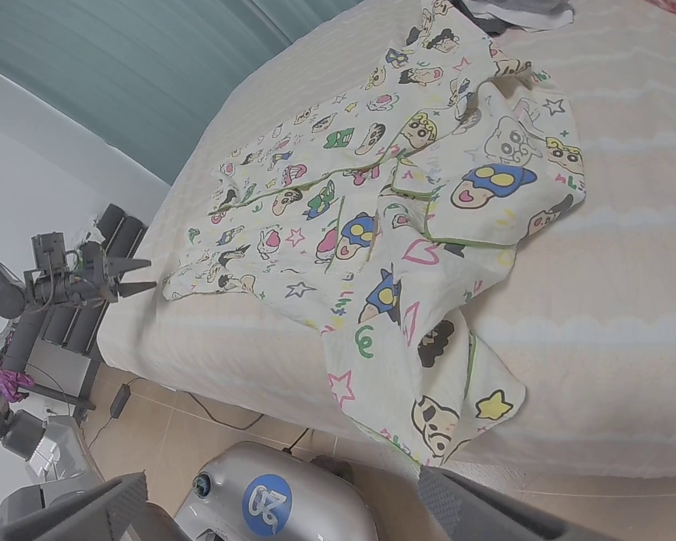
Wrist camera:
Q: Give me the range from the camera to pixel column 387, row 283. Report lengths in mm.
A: About 212 mm from the camera.
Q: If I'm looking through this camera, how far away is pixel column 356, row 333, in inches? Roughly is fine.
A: It's 8 in away.
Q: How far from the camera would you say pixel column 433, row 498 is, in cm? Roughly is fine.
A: 8 cm.
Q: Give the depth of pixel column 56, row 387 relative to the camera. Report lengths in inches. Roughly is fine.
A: Pixel column 56, row 387 sits about 55 in away.
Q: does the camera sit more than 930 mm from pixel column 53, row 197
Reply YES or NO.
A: YES
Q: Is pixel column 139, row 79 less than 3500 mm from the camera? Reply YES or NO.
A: YES
